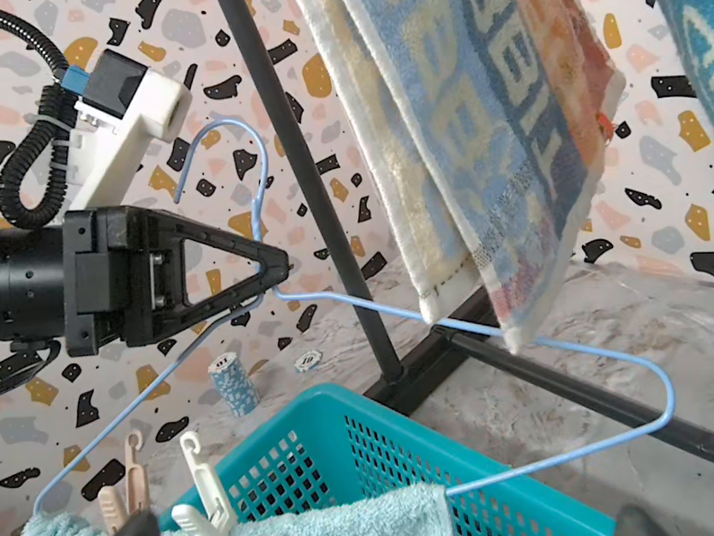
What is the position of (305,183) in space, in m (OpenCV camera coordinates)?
(-0.048, -0.077, 0.546)

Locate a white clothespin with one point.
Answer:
[213,496]

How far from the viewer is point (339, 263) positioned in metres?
0.58

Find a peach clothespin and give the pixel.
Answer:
[136,472]

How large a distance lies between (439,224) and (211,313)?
14.2 cm

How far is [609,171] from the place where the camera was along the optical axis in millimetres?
663

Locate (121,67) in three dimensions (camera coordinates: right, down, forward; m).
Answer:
(-0.127, -0.102, 0.310)

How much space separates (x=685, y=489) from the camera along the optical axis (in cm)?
43.2

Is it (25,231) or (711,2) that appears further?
(25,231)

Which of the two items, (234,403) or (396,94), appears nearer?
(396,94)

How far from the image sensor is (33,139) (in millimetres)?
313

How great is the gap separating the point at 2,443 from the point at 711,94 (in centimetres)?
84.7

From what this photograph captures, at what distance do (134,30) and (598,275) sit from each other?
2.262 ft

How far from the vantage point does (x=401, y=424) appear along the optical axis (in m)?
0.46

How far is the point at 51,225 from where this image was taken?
1.050 feet

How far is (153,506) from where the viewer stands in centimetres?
69.9

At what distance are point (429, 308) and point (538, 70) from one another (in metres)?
0.15

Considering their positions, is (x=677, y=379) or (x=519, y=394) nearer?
(x=677, y=379)

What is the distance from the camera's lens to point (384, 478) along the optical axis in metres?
0.50
